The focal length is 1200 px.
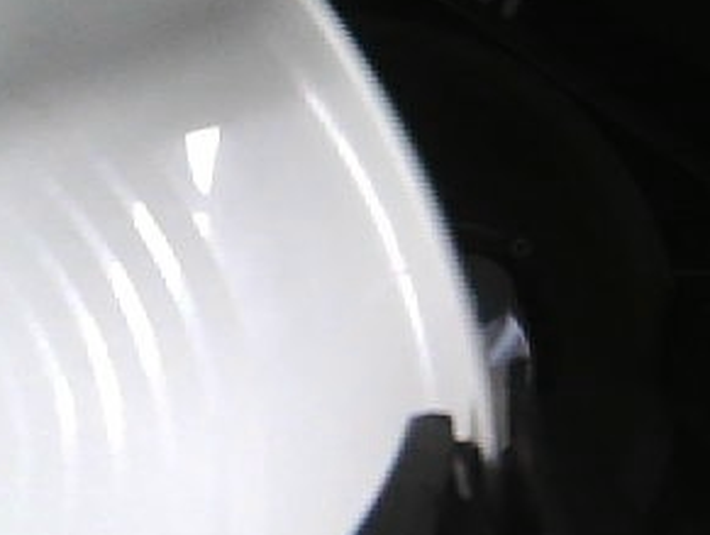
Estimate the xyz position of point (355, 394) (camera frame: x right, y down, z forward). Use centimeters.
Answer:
(0.0, 1.4, 13.1)

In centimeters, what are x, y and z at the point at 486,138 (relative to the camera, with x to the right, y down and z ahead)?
(2.4, -2.3, 21.4)

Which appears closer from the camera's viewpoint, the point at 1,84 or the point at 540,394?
the point at 1,84

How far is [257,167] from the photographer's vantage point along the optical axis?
0.14 m

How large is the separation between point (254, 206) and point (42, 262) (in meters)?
0.03

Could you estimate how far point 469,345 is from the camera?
0.13m

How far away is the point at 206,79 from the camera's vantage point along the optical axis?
13.6 cm

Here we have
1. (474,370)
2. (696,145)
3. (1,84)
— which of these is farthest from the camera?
(696,145)

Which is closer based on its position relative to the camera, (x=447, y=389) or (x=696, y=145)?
(x=447, y=389)

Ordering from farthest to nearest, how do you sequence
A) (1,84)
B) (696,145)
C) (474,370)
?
(696,145)
(1,84)
(474,370)

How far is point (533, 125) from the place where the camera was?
21.1 cm

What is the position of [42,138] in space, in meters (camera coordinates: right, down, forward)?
(-0.036, -0.015, 0.144)

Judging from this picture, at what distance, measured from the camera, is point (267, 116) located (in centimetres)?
13.3

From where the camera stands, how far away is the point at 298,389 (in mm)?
135

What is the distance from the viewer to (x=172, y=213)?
0.14 m

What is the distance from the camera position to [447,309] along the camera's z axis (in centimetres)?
12.6

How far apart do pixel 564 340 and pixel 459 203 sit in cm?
3.1

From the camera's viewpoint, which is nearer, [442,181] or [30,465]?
[30,465]

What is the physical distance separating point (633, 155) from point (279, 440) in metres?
0.10

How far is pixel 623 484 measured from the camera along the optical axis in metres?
0.21

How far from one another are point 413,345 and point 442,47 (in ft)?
0.33

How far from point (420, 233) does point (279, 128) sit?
0.02 meters
